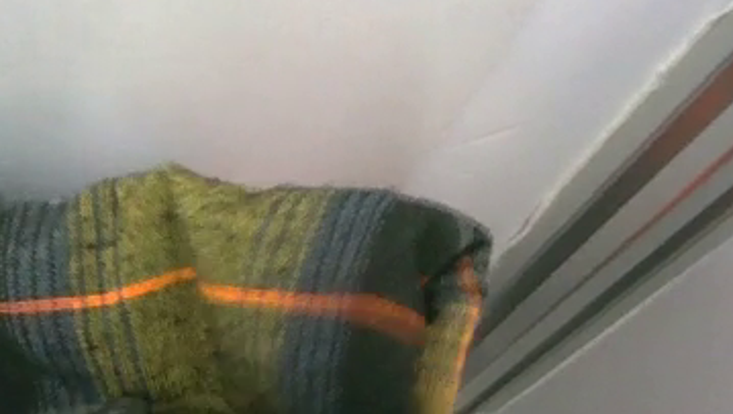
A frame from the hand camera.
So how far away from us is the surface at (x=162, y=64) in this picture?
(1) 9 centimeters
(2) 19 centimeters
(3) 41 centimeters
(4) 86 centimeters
2
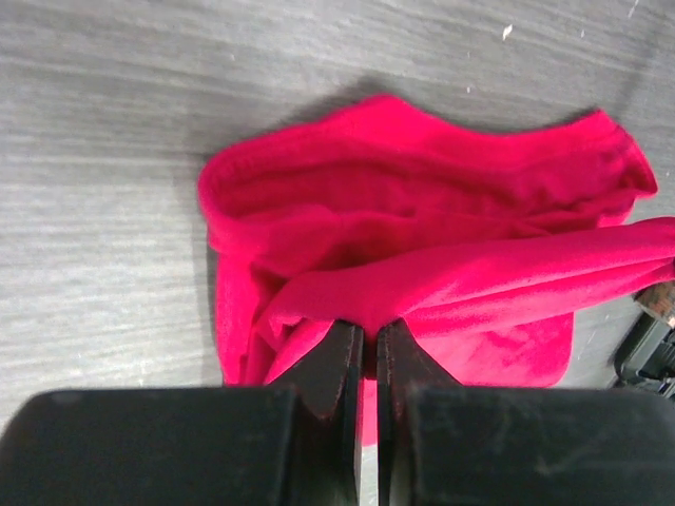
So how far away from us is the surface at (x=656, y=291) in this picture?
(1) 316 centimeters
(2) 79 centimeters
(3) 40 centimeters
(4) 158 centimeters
3
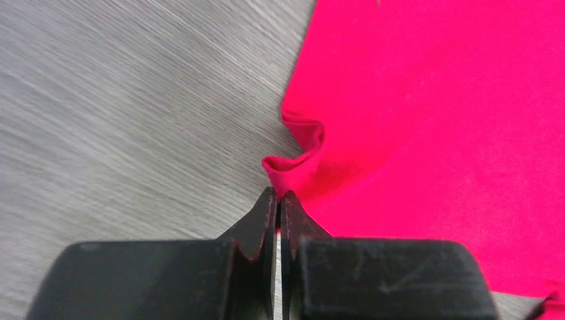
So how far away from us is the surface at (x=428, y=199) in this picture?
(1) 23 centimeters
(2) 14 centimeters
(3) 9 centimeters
1
